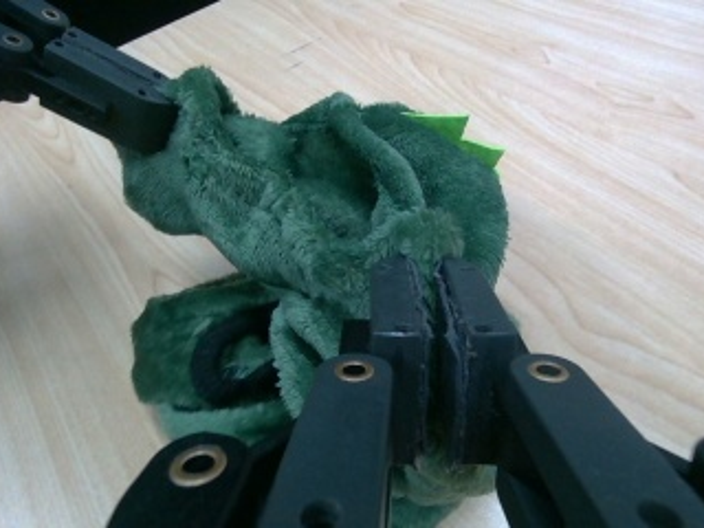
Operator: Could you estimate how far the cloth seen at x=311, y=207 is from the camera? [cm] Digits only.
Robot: 13.2
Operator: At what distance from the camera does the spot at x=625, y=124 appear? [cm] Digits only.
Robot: 26.9
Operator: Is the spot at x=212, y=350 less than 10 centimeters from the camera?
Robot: No
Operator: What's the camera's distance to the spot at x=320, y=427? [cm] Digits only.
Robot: 5.9
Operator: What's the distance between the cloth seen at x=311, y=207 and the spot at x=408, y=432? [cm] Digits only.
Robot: 7.2
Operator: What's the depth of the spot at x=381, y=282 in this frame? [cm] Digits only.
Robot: 9.1
